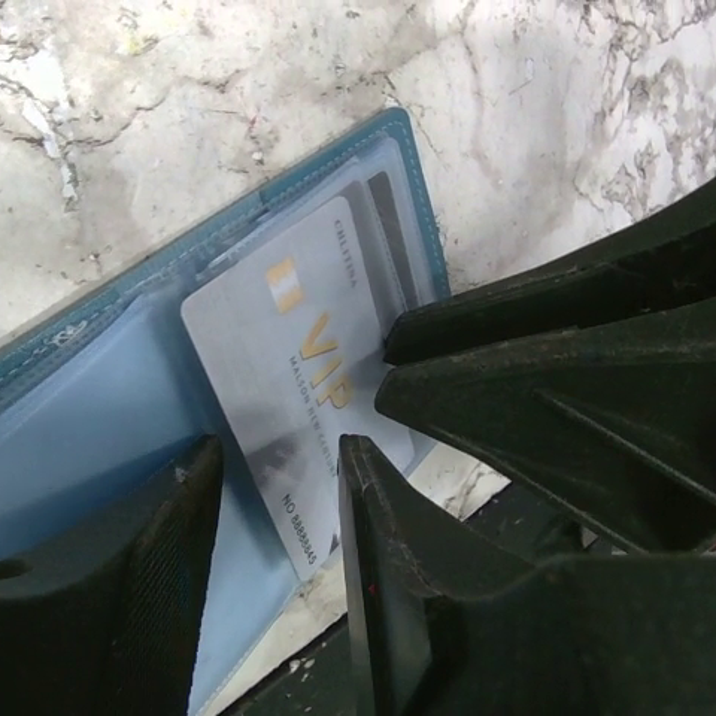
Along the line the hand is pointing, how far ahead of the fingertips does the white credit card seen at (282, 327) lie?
0.9 inches

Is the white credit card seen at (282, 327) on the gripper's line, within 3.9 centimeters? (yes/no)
yes

